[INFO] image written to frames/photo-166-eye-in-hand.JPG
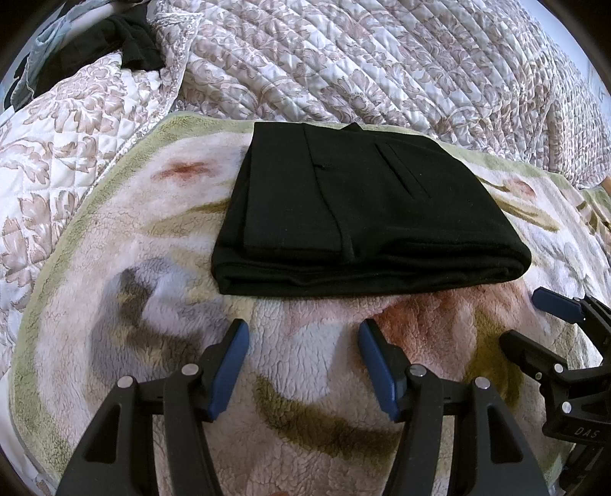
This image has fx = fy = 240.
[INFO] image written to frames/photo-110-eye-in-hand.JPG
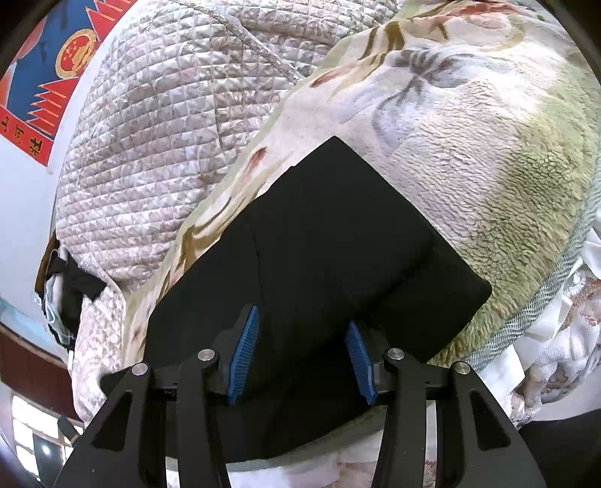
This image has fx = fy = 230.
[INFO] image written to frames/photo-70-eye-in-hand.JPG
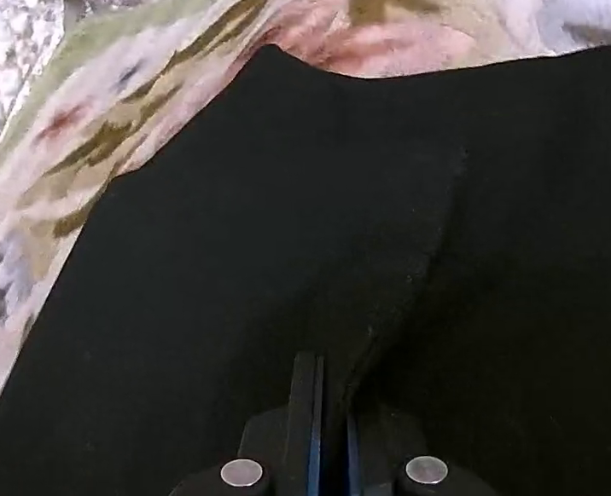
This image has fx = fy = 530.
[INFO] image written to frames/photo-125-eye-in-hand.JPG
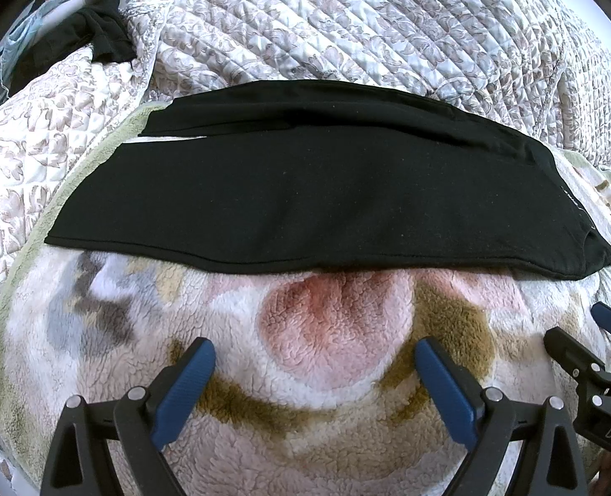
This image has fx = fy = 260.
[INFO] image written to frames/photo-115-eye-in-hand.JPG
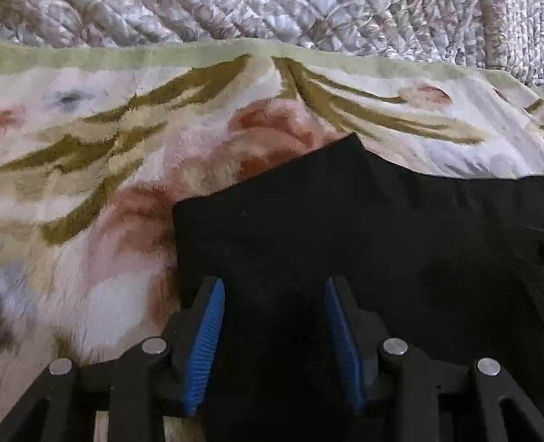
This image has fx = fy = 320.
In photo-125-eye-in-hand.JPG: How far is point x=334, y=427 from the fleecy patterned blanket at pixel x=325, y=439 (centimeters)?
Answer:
approximately 0.6 cm
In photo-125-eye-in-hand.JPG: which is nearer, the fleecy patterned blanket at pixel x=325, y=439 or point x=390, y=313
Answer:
the fleecy patterned blanket at pixel x=325, y=439
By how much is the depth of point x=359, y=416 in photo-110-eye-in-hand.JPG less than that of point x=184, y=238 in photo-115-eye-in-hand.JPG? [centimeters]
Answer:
5.6 cm
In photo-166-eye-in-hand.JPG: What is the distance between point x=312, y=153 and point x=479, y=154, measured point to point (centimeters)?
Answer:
approximately 36.4 cm
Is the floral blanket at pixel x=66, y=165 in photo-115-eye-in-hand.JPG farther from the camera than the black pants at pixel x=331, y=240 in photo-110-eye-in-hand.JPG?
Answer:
yep
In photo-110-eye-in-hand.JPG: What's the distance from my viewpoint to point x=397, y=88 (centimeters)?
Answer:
approximately 16.5 cm
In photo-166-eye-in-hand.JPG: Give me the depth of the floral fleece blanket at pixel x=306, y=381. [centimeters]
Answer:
approximately 10.1 cm
